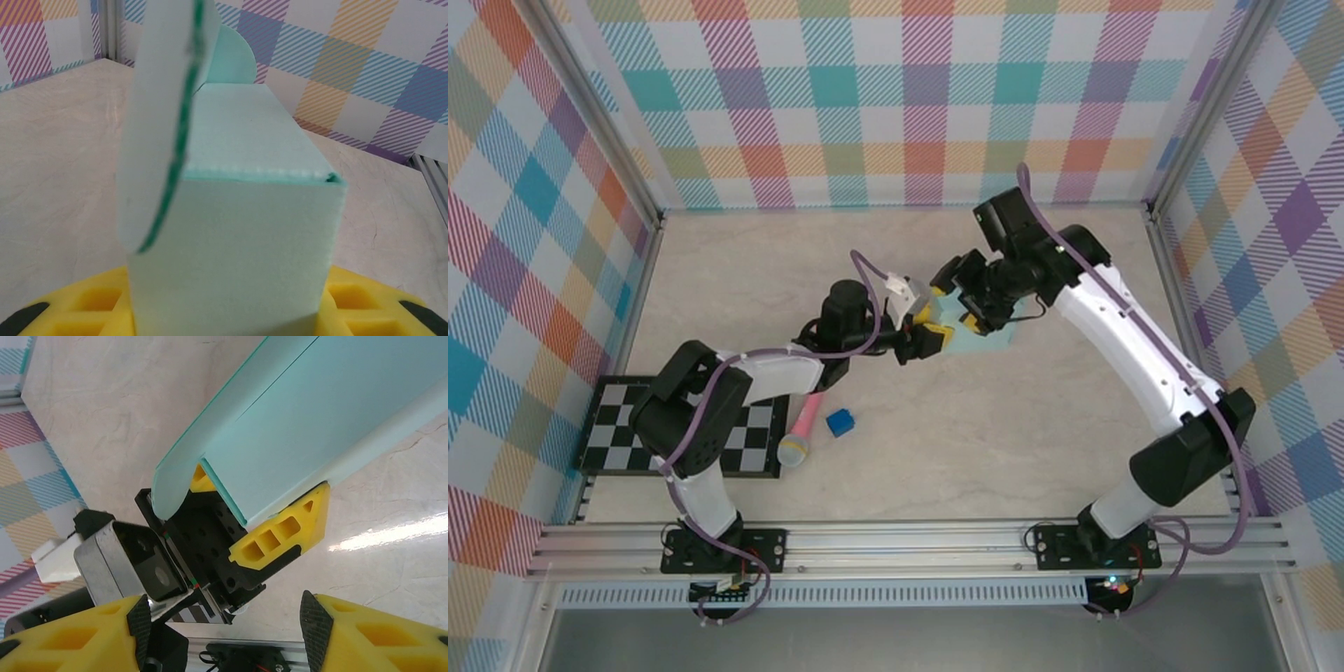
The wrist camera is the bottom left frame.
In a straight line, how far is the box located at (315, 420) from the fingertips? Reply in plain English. The distance separating the box located at (315, 420) from the fingertips is 7.3 centimetres.
